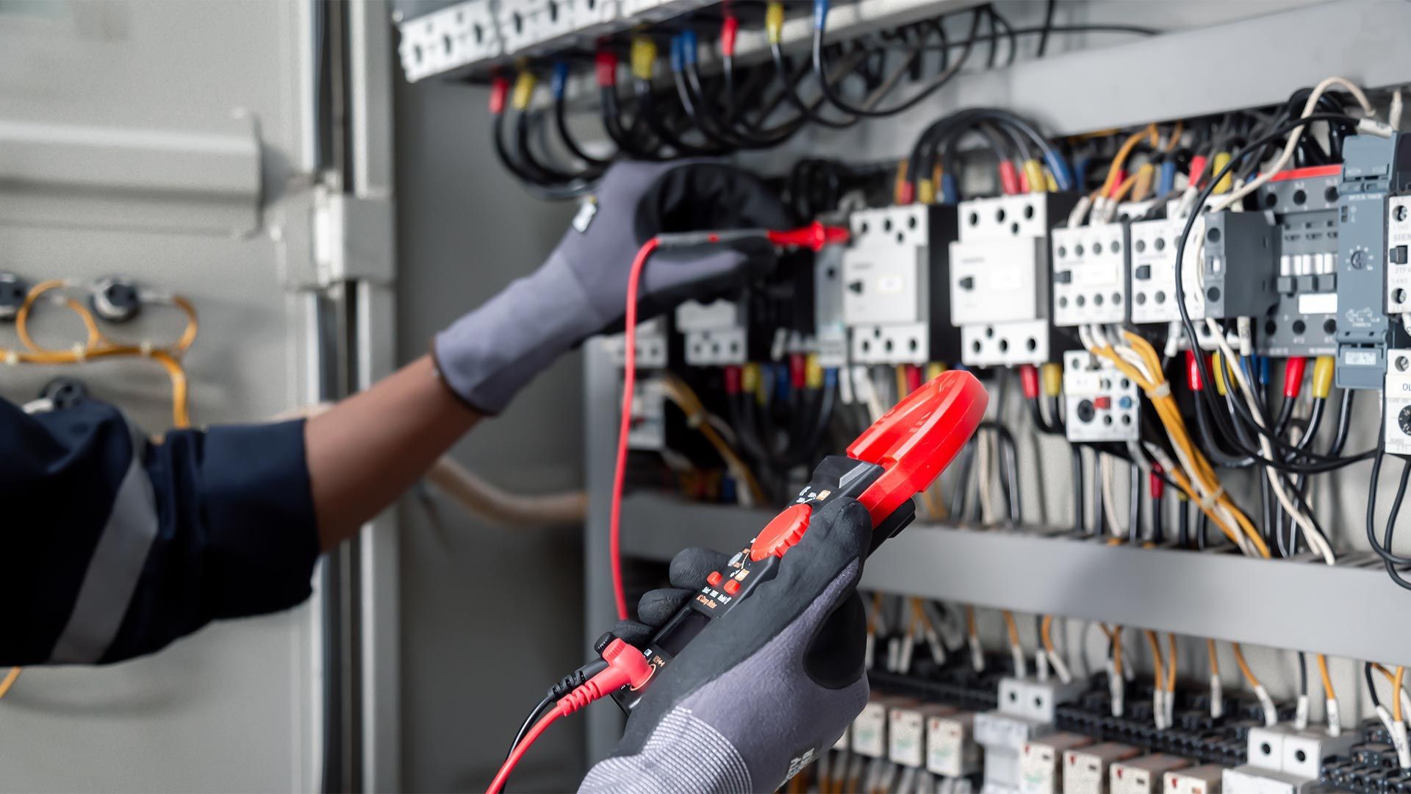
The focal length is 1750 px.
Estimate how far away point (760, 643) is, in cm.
64.4
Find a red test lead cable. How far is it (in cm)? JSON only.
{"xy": [630, 362], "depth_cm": 84.7}
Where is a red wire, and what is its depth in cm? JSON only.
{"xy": [625, 421], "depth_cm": 86.6}
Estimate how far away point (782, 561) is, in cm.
66.1
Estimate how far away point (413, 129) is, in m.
1.057
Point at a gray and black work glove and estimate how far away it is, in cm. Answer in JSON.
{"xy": [604, 274], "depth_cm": 87.4}
